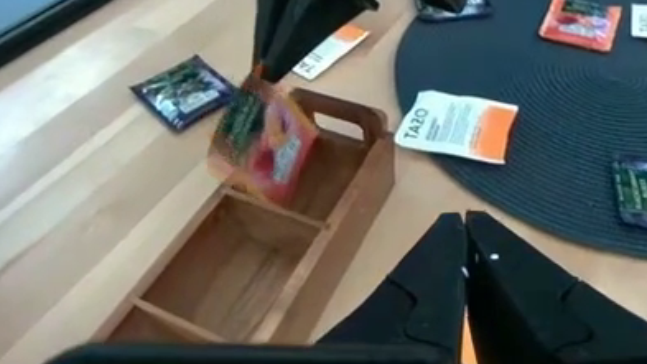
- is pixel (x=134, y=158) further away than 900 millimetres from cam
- nope
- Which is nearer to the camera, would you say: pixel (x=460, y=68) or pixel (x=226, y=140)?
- pixel (x=226, y=140)
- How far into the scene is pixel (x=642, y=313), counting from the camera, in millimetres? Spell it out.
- two hundred ninety-three millimetres
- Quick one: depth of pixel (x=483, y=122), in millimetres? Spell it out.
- three hundred ninety-eight millimetres
